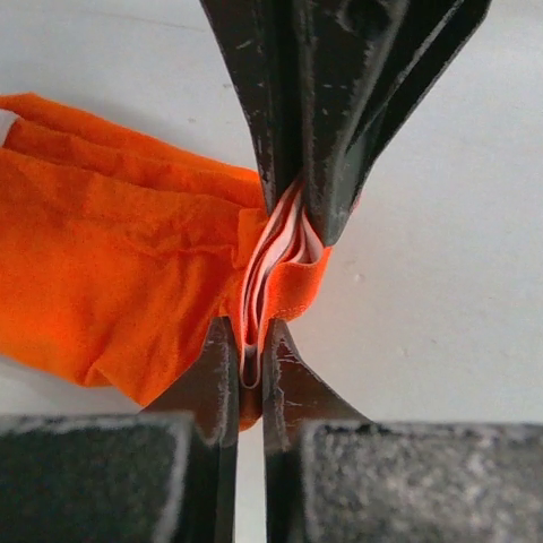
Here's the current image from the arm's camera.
Prompt: Is the underwear at 84,272 on the gripper's right or left side? Tell me briefly.
Response: Left.

Prompt: How far does the hand have to reach forward to get level with the underwear at 84,272, in centimetres? Tell me briefly.
Response: Looks like 4 centimeters.

